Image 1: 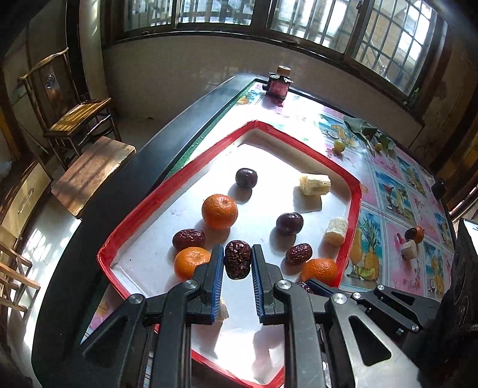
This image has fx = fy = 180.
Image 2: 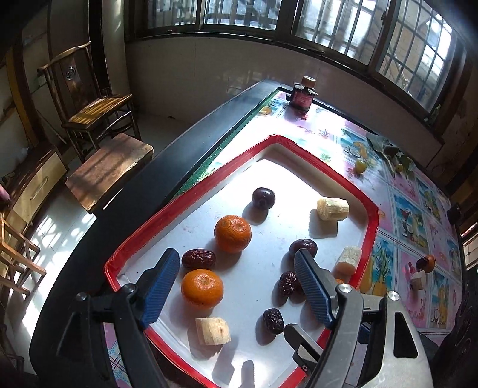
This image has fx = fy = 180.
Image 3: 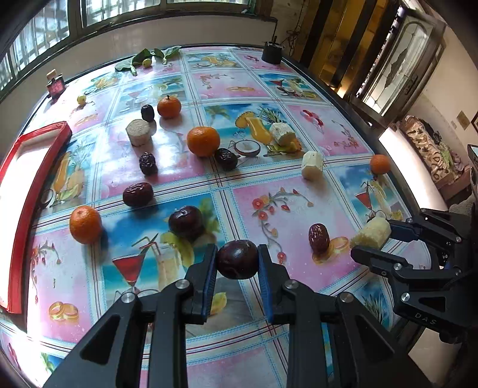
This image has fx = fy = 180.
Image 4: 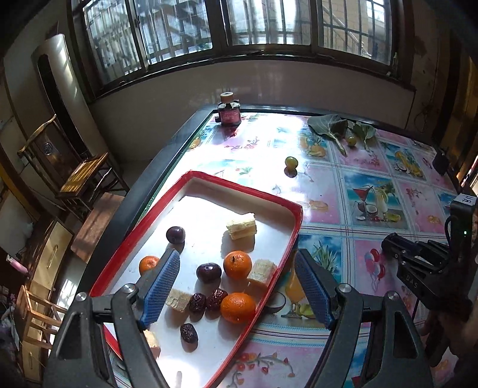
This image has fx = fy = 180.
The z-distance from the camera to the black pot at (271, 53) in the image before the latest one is 14.5 inches.
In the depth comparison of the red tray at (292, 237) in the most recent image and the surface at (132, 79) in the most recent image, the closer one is the red tray at (292, 237) in the most recent image.
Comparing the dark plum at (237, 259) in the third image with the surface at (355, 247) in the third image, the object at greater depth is the surface at (355, 247) in the third image.
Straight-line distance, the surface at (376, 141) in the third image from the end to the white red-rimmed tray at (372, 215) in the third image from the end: 12.1 inches.
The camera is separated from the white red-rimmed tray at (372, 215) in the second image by 8.4 inches.
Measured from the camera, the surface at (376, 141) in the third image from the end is 14.8 inches away.
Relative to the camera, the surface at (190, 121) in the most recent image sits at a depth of 19.5 inches.
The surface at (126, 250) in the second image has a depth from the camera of 5.8 inches.
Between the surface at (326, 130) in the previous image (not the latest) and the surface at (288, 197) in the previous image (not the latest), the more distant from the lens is the surface at (326, 130) in the previous image (not the latest).
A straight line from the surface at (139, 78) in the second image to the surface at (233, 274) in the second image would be 70.0 inches long.
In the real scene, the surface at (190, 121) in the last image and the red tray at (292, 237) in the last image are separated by 17.5 inches, point to point.
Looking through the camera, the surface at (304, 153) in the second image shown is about 10.0 inches away.
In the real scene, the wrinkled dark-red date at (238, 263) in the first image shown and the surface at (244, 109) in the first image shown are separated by 13.0 inches, point to point.
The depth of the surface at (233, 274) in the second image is 6.7 inches.
